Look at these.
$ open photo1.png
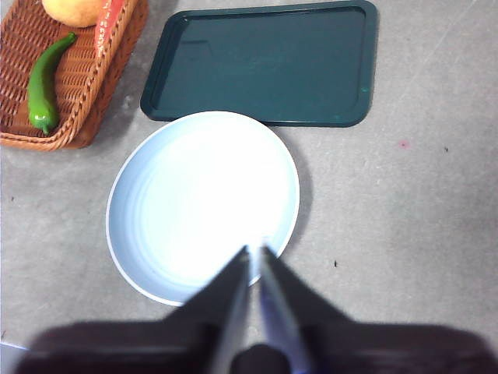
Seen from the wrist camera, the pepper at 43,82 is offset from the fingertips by 26.1 centimetres left.
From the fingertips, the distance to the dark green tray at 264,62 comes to 33.3 centimetres.
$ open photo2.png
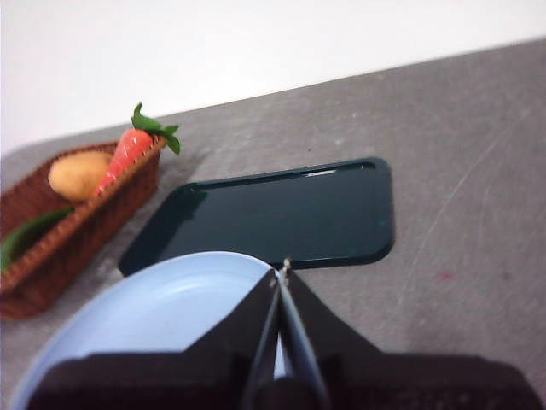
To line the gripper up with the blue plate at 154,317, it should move 10.0 centimetres left and 12.4 centimetres down.
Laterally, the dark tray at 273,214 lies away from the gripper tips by 0.7 centimetres left.
